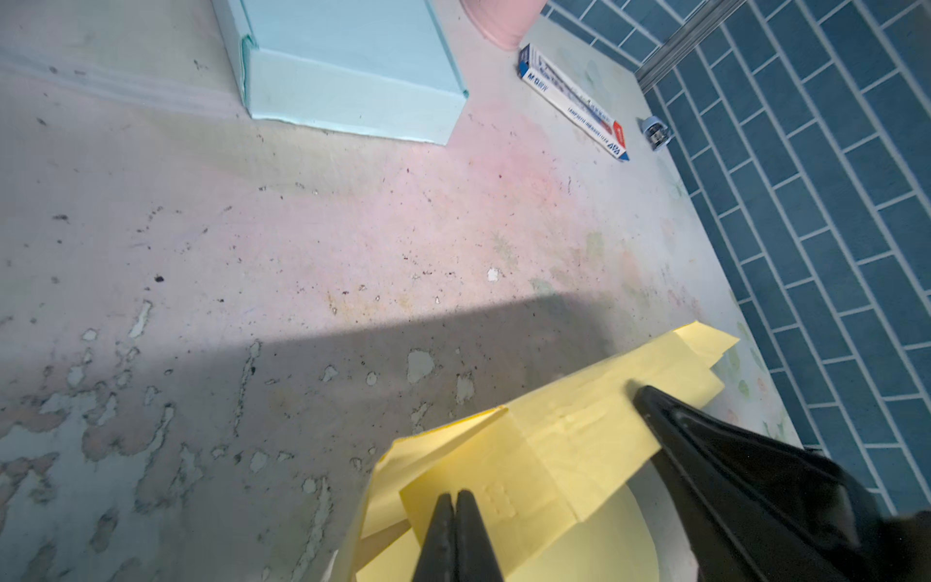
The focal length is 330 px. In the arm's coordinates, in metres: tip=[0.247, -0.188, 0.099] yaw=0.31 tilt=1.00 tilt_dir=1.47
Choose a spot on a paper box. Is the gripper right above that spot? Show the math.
Paper box: pixel (341, 65)
Where the gripper would land: (430, 504)
Offset right in the picture ~ -0.047 m
Offset up in the picture ~ 0.218 m
Picture right, in the arm's axes = (cos(yaw), sin(yaw)) = (cos(0.31), sin(0.31)) = (0.952, 0.305)
Picture up, in the arm's axes = (-sin(yaw), cos(yaw)) = (-0.305, 0.952)
Move = offset right * picture right + offset up * picture up = -0.047 * (0.952, 0.305) + 0.218 * (-0.305, 0.952) = (-0.111, 0.193) m
New position = tip + move = (0.247, -0.188) + (-0.111, 0.193) = (0.136, 0.005) m
Length of the move = sqrt((-0.111)**2 + 0.193**2) = 0.223 m
Lined up (within 0.02 m)? 0.223 >= 0.02, so no
